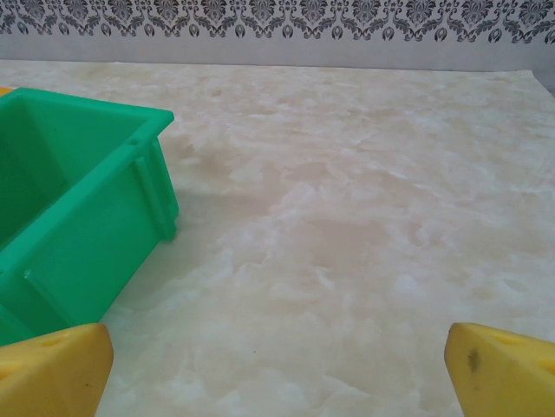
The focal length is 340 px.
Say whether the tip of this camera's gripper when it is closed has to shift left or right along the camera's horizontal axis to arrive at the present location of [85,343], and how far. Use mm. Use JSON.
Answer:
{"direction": "left", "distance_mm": 47}

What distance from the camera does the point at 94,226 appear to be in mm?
164

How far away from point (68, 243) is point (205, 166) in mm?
156

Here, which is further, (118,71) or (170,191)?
(118,71)

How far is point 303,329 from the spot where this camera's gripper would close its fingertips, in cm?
9.7

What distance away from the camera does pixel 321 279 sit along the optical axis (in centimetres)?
20.8

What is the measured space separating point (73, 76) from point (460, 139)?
46.5 centimetres

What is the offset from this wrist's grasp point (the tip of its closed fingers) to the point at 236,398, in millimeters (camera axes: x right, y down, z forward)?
(-20, 53, 68)

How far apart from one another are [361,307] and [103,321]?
0.146 metres

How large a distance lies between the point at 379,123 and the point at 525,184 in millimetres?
134

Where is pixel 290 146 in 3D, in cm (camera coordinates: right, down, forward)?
(1.2, -6.0, 31.1)

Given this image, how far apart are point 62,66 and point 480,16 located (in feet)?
1.728

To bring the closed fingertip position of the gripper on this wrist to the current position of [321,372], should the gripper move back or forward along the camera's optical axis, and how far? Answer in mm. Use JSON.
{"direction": "forward", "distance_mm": 76}

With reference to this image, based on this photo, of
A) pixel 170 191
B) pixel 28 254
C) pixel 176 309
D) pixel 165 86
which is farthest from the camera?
pixel 165 86

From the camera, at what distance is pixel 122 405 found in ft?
0.525

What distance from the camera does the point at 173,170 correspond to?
11.41 inches

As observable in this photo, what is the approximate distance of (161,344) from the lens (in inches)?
7.13

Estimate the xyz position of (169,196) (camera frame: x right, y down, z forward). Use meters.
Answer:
(-0.070, -0.010, 0.222)

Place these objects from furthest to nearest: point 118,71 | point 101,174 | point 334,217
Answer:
point 118,71 > point 334,217 > point 101,174

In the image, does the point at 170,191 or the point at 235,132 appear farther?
the point at 235,132

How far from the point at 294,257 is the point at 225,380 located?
3.31 inches

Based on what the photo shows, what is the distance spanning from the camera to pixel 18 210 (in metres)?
0.238

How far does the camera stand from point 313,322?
0.188m

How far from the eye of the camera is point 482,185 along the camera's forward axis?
0.266 meters

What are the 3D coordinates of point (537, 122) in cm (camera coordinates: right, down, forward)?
(25.4, -8.7, 33.0)

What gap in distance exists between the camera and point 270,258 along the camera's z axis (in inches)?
8.70
